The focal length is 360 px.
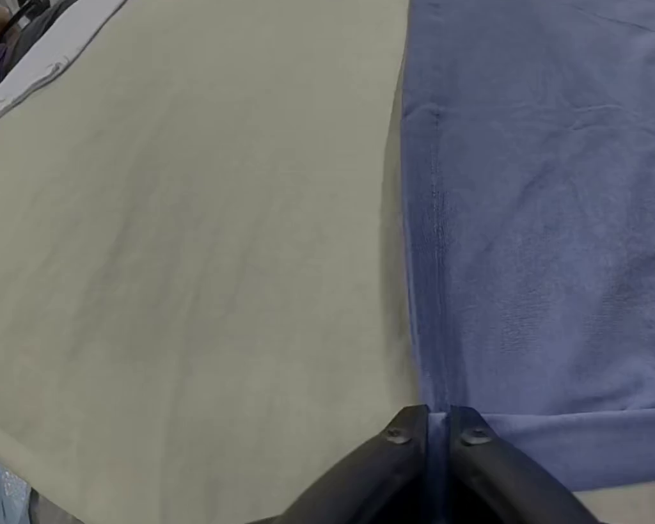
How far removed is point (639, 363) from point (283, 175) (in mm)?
194

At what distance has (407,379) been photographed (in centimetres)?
14.0

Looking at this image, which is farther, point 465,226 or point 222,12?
point 222,12

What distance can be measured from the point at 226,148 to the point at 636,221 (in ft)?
0.74

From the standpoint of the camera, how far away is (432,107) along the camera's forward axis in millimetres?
181

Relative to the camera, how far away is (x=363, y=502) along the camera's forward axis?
0.07 metres

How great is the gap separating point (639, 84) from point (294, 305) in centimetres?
25.5

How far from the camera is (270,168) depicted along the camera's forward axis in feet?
0.62

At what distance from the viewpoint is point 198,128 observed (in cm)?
21.7

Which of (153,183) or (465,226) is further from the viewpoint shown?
(153,183)

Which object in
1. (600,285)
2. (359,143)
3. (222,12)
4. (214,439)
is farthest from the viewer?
(222,12)

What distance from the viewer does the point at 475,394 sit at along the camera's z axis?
0.426ft

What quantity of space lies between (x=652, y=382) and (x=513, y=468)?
10.7 cm

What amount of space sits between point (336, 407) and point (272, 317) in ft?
0.16

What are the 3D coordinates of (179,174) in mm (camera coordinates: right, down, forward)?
(-90, -49, 204)

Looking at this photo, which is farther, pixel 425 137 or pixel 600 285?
pixel 425 137

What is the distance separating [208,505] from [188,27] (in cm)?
37.4

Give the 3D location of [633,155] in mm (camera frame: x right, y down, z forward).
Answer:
(163, -61, 142)

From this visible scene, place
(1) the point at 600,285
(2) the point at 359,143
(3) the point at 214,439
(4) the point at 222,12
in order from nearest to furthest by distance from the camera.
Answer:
(1) the point at 600,285 → (3) the point at 214,439 → (2) the point at 359,143 → (4) the point at 222,12

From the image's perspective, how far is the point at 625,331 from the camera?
0.389 ft

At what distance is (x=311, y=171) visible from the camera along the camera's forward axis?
182 mm

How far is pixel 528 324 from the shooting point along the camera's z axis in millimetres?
132

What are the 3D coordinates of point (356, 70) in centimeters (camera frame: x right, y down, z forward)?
(1.2, -11.7, 20.5)
